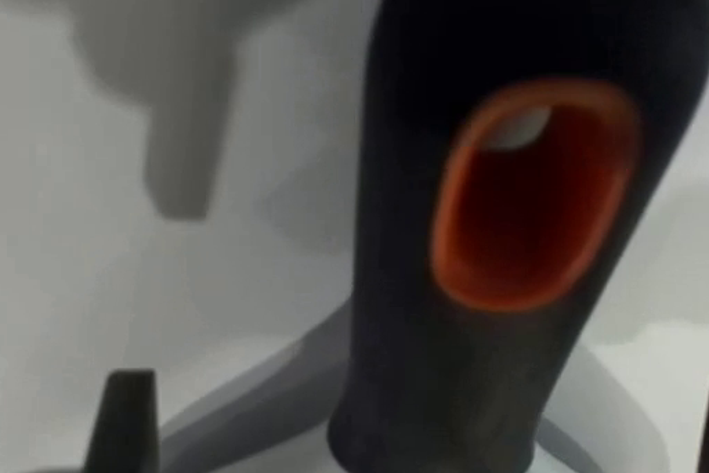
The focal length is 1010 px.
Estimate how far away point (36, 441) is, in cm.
25.0
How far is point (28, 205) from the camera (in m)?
0.166
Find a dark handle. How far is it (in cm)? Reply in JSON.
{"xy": [543, 15], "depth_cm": 10.4}
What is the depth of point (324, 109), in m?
0.144
